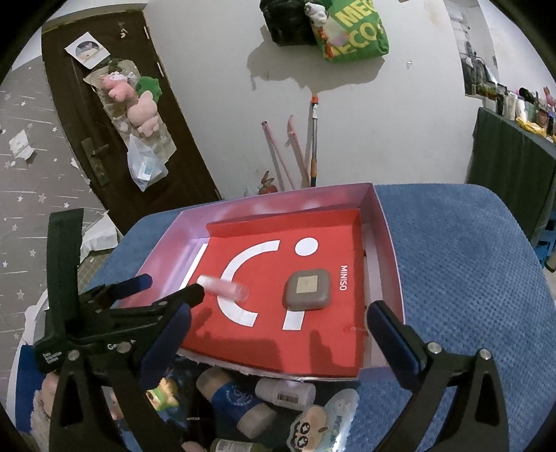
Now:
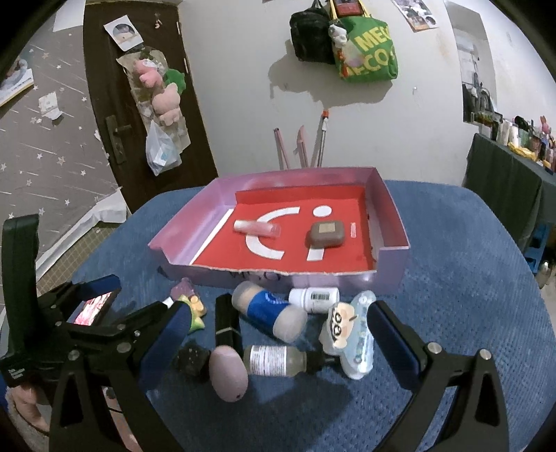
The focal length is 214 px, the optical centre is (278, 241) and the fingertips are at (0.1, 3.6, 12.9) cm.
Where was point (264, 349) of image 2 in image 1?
[229, 447]
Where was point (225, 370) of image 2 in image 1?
out of view
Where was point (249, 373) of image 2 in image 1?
out of view
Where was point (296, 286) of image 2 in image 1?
[264, 378]
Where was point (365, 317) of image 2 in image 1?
[336, 430]
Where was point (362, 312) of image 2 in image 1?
[334, 423]
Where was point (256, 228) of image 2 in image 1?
[220, 289]
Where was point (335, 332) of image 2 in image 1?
[299, 444]
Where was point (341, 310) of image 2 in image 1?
[311, 416]
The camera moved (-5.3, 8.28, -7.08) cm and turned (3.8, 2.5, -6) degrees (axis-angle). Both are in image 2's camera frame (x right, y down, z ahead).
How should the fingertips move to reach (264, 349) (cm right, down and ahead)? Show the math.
Same point in image 1: (229, 447)
Lens distortion: too large to triangulate
Depth by eye ≈ 17.0 cm
Right of the camera ≈ -1.2 cm
Down from the camera ≈ 9.5 cm
From the fingertips = (right, down, depth) - fingertips = (-1.2, 9.5, 17.0) - (0.1, 3.6, 12.9) = (-1.3, 5.9, 4.1) cm
Would the fingertips close on that exact spot? no
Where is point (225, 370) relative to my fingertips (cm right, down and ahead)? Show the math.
Same point in image 1: out of view, so can't triangulate
Depth by eye ≈ 14.6 cm
Right of the camera ≈ -4.3 cm
Down from the camera ≈ 10.5 cm
From the fingertips = (right, down, depth) - fingertips = (-4.3, 10.5, 14.6) - (0.1, 3.6, 12.9) = (-4.4, 6.9, 1.7) cm
Would the fingertips close on that exact spot? no
